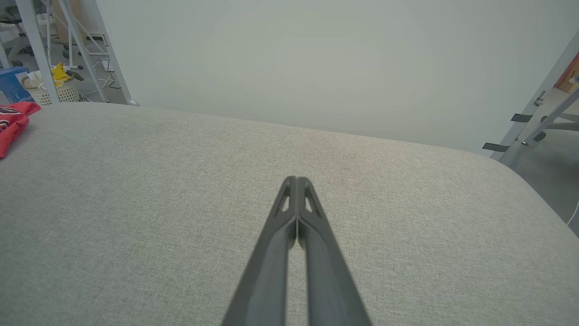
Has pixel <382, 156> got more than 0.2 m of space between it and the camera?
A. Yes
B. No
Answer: A
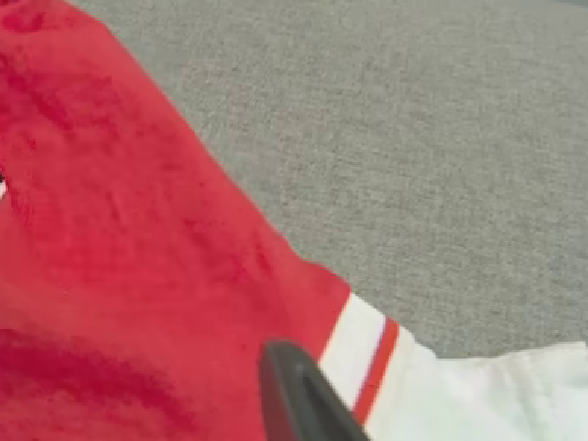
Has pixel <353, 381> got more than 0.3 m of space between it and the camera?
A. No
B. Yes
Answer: A
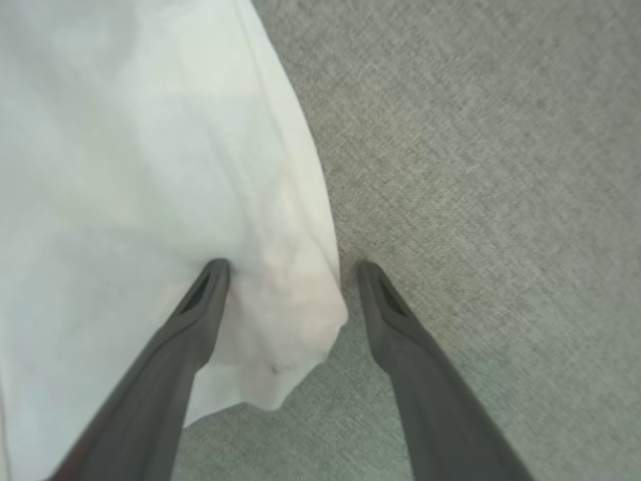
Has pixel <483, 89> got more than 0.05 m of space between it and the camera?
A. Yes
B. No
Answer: A
